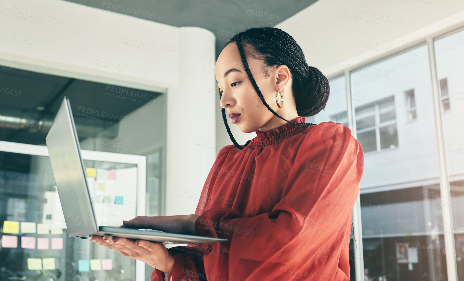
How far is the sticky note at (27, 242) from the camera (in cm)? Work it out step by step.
Endpoints: (21, 242), (35, 242)
Physical span ≈ 12.3 cm
Span in the image = 35 - 21 = 14 px
Focal length ≈ 390 px
Distance from the camera = focal length × physical span / span in the image = 390 × 12.3 / 14 = 342.6 cm
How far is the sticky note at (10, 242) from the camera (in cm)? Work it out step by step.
Endpoints: (1, 241), (17, 241)
Physical span ≈ 13.3 cm
Span in the image = 17 - 1 = 16 px
Distance from the camera = focal length × physical span / span in the image = 390 × 13.3 / 16 = 324.2 cm
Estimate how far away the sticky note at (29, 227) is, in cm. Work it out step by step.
Endpoints: (20, 227), (36, 227)
Physical span ≈ 13.4 cm
Span in the image = 36 - 20 = 16 px
Distance from the camera = focal length × physical span / span in the image = 390 × 13.4 / 16 = 326.6 cm
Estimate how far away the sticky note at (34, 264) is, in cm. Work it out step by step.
Endpoints: (27, 263), (41, 264)
Physical span ≈ 12.1 cm
Span in the image = √((41 - 27)² + (264 - 263)²) = 14 px
Distance from the camera = focal length × physical span / span in the image = 390 × 12.1 / 14 = 337.1 cm
